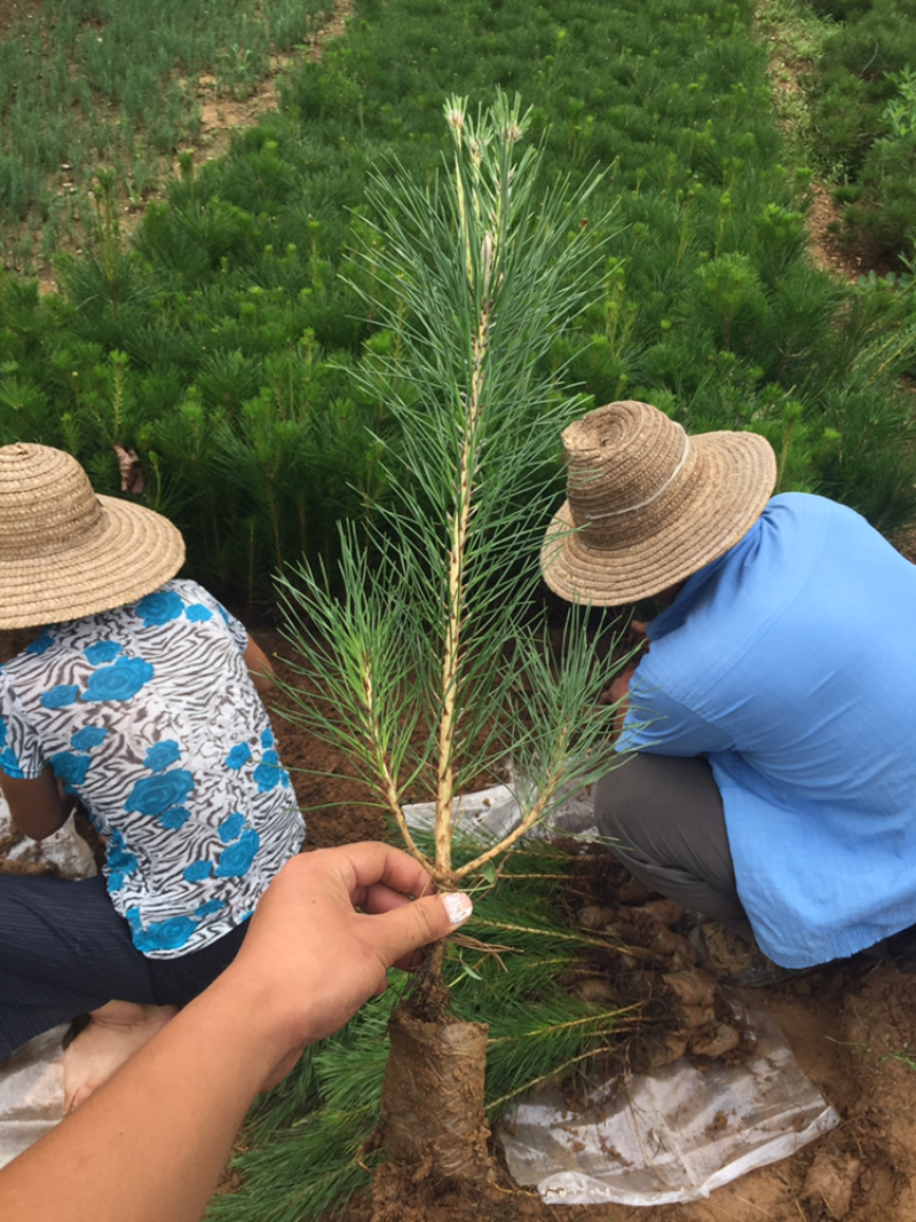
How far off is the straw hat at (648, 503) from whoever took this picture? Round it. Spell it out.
Five feet
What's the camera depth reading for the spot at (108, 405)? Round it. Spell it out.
Seven feet
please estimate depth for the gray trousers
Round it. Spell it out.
Six feet
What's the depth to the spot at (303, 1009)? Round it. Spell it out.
Four feet
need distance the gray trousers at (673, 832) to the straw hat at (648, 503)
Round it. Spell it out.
Two feet
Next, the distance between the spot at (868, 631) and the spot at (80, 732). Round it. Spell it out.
Four feet
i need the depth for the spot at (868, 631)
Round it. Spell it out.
Five feet
